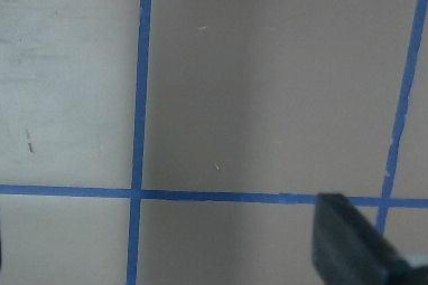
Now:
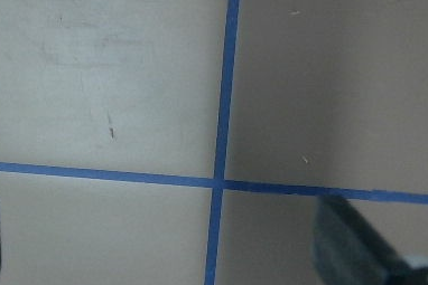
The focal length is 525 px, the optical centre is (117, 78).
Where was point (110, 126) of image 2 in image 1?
[28, 141]
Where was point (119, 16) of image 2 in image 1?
[34, 32]
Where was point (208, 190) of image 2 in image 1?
[127, 201]
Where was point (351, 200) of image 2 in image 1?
[262, 204]
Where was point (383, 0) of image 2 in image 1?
[282, 15]
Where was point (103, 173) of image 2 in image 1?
[23, 189]
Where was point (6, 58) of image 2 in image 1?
out of view
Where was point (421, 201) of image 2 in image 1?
hidden
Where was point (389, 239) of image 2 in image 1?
[296, 239]
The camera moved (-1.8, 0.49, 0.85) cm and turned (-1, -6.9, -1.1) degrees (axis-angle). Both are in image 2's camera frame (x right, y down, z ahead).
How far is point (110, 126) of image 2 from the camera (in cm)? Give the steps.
Same point in image 1: (28, 141)
Lens distortion: small
With the camera's turn undone = (28, 141) rotated by (1, 6.9, 1.1) degrees = (91, 130)
Disparity in x = 91 - 110 = -19 px
Pixels from centre = 91 - 117 = -26 px
Depth = (focal length * move right - pixels from centre * move ahead) / disparity = (525 * (-1.8) - (-26) * 0.85) / (-19) = (-945 - (-22.1)) / (-19) = -922.9 / (-19) = 48.6 cm
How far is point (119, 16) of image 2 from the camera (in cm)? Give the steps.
Same point in image 1: (34, 32)
Lens distortion: small
With the camera's turn undone = (34, 32) rotated by (1, 6.9, 1.1) degrees = (99, 22)
Disparity in x = 99 - 119 = -20 px
Pixels from centre = 99 - 117 = -18 px
Depth = (focal length * move right - pixels from centre * move ahead) / disparity = (525 * (-1.8) - (-18) * 0.85) / (-20) = (-945 - (-15.3)) / (-20) = -929.7 / (-20) = 46.5 cm
